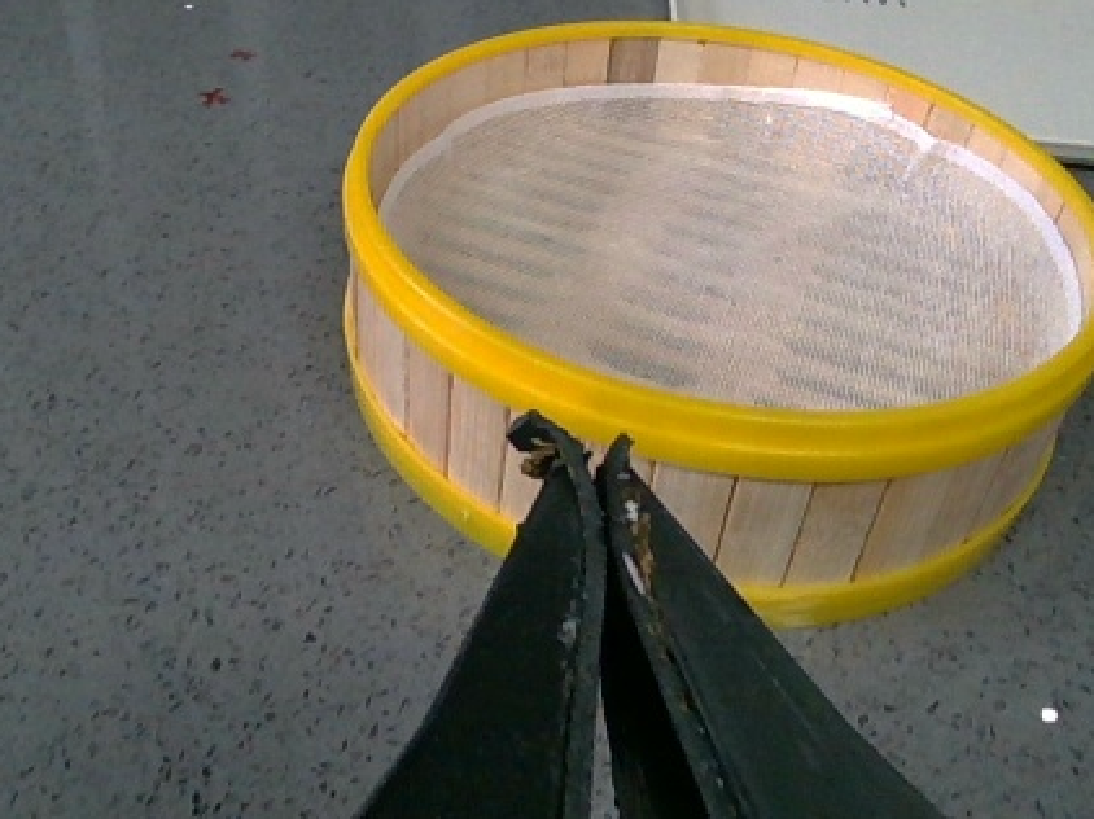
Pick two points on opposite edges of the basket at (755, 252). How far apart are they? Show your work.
Real span ≈ 18.2 cm
Edges: (347, 217), (1069, 404)
Apparent span = √((1069 − 347)² + (404 − 217)²) = 746 px
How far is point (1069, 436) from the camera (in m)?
0.313
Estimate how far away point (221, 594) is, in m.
0.252
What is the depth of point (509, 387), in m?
0.230
